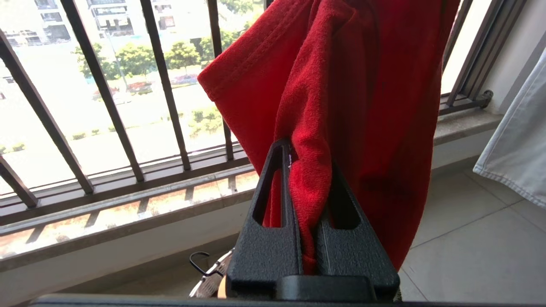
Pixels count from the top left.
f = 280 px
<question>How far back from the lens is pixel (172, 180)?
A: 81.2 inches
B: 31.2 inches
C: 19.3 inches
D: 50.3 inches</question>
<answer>B: 31.2 inches</answer>
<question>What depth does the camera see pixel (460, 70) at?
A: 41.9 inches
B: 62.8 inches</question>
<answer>A: 41.9 inches</answer>
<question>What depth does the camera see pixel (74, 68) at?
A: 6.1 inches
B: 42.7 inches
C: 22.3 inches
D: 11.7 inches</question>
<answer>C: 22.3 inches</answer>
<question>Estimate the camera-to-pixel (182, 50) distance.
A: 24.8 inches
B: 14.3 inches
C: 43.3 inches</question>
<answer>A: 24.8 inches</answer>
